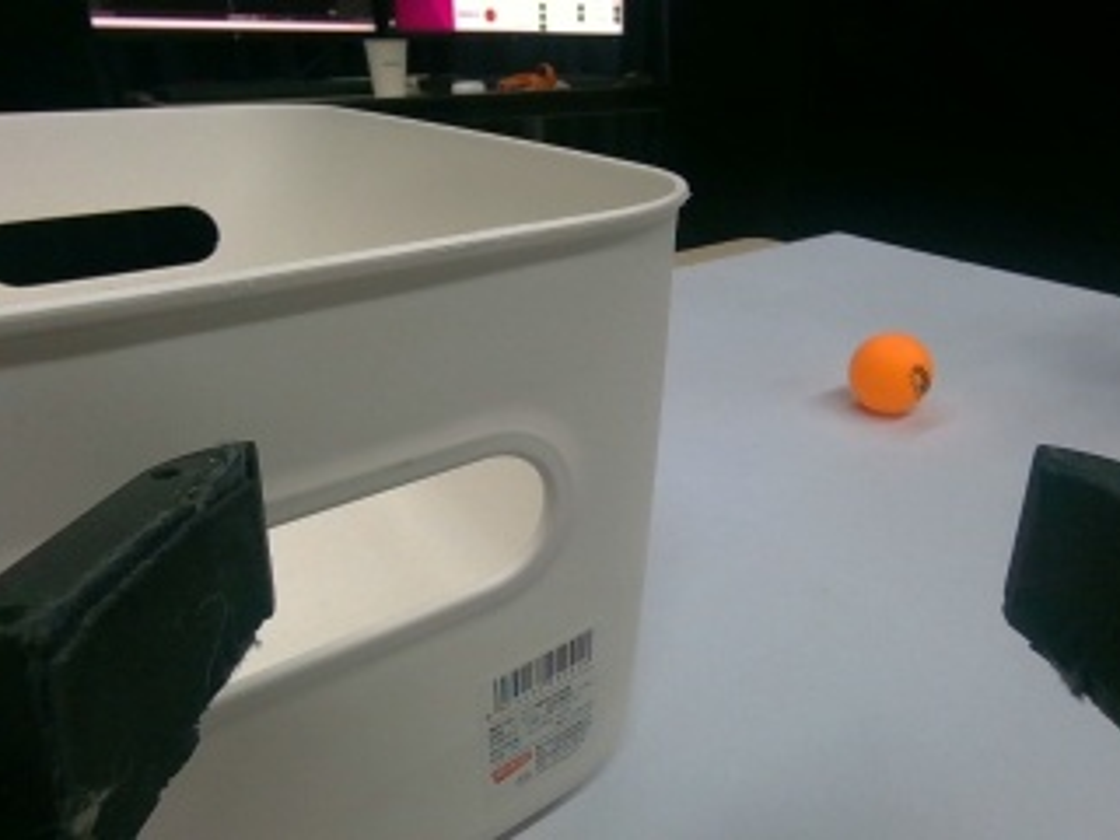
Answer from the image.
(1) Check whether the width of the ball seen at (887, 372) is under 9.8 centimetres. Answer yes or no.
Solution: Yes.
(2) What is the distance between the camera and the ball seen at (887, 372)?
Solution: Around 37.7 centimetres.
